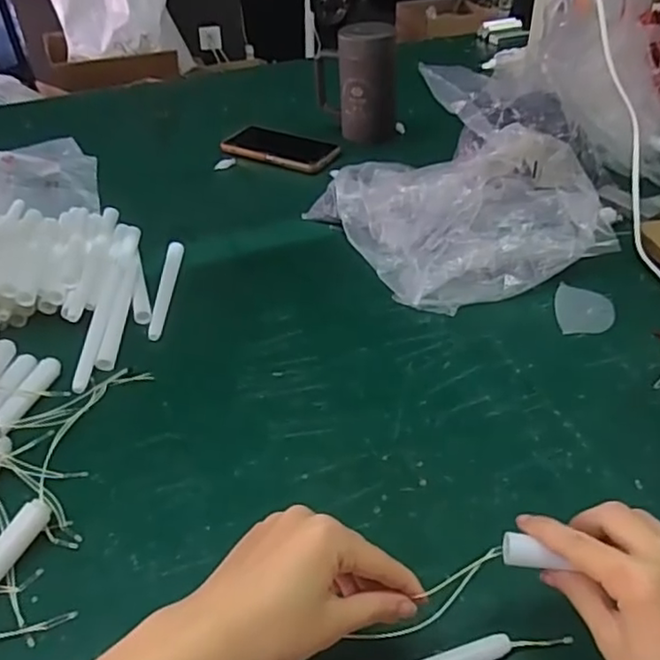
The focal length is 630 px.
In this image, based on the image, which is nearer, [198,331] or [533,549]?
[533,549]

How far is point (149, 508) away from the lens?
0.466 metres

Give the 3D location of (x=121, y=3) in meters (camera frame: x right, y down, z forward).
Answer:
(-0.770, -1.208, 2.310)

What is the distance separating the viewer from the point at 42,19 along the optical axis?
2.396 m

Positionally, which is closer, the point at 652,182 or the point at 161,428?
the point at 161,428

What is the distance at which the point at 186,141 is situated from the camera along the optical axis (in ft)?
3.110

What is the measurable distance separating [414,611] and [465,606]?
0.258 ft

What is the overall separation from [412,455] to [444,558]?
0.096 meters

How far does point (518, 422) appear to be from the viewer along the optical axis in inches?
20.31

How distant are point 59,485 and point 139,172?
1.724 feet

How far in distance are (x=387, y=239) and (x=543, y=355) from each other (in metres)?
0.224

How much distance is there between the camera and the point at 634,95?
2.767 ft

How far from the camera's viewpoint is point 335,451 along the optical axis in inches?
19.57

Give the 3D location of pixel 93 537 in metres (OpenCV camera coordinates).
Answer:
(-0.170, 0.149, 0.449)

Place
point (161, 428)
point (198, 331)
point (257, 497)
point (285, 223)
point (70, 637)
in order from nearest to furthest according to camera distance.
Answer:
point (70, 637) → point (257, 497) → point (161, 428) → point (198, 331) → point (285, 223)

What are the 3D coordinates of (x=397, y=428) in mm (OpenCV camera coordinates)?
(55, 81, 511)

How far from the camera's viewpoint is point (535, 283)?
2.115 feet

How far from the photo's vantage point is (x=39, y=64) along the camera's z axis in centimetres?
245.3

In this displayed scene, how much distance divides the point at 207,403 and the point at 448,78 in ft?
1.545

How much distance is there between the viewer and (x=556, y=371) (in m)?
0.561

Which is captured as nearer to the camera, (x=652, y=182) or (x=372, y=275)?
(x=372, y=275)

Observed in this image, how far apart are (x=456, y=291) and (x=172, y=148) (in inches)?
20.32

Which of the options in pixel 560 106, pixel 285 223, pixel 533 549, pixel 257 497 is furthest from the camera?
pixel 285 223
